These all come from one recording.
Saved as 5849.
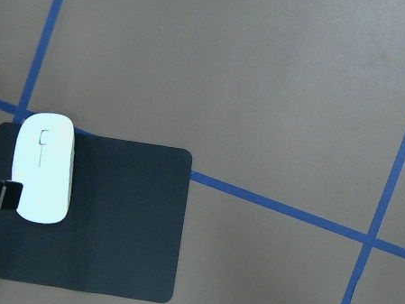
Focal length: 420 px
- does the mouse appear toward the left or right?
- left
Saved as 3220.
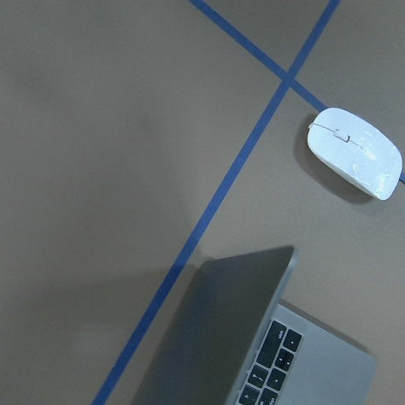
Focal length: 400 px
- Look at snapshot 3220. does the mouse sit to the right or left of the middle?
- right
